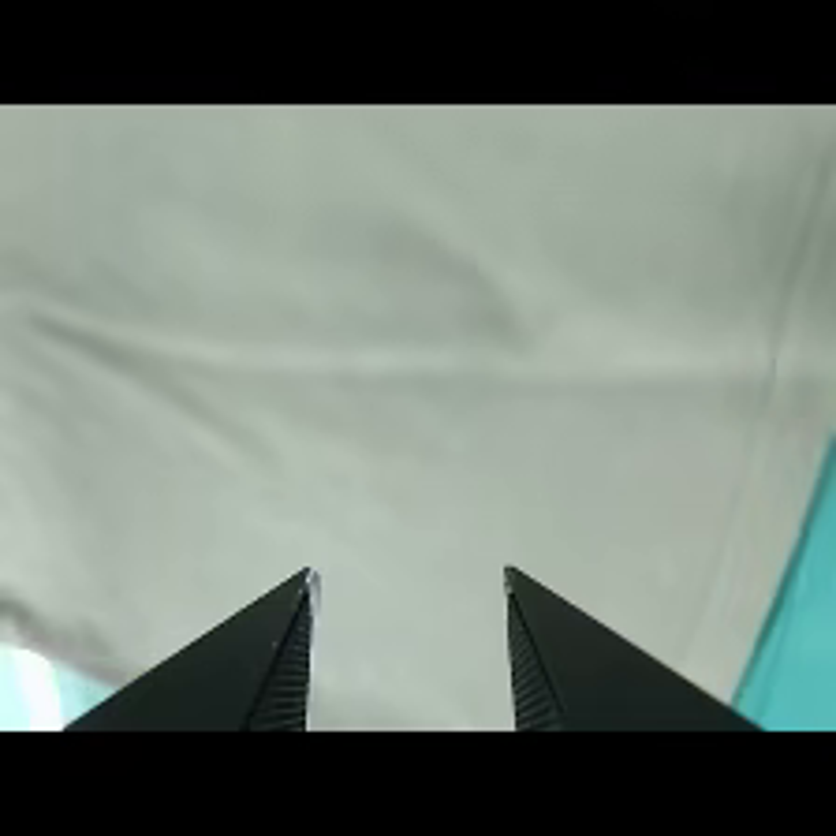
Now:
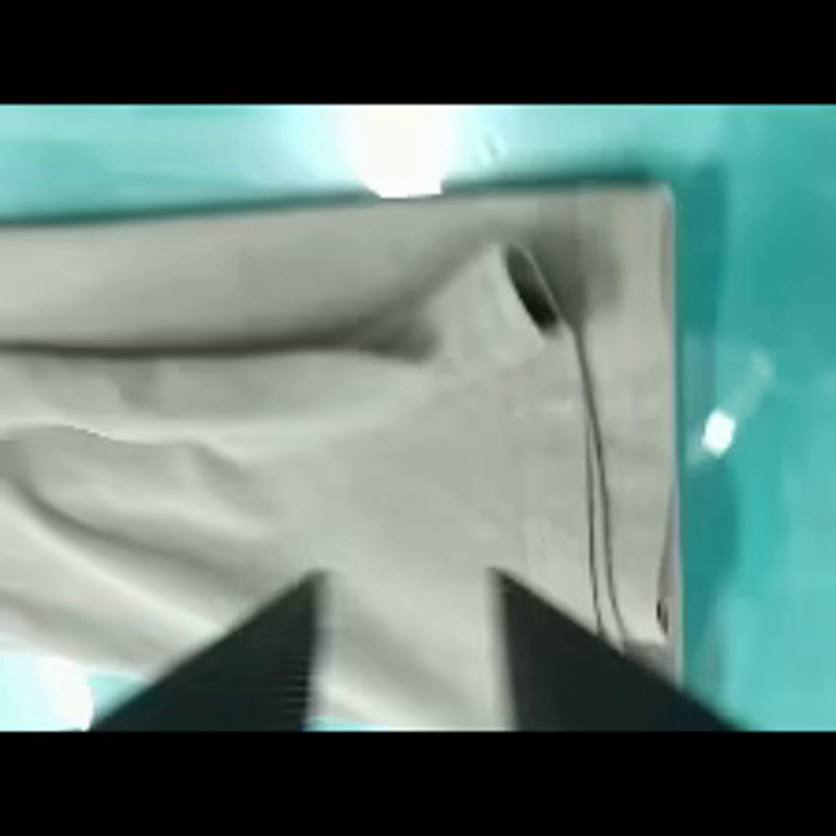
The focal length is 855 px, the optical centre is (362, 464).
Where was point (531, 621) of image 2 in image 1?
on the gripper
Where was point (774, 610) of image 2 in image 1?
out of view
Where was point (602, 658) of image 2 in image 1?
on the gripper
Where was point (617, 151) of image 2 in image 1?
out of view
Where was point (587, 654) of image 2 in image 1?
on the gripper
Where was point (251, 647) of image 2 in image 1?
on the gripper
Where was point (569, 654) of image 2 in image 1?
on the gripper
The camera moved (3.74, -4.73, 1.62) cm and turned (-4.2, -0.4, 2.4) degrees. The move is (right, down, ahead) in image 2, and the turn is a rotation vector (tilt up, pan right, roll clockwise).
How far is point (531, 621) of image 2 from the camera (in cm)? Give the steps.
In image 1: it moves with the camera, so can't triangulate
Estimated depth ≈ 13.7 cm
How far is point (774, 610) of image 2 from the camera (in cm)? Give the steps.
In image 1: out of view, so can't triangulate
Estimated depth ≈ 23.2 cm
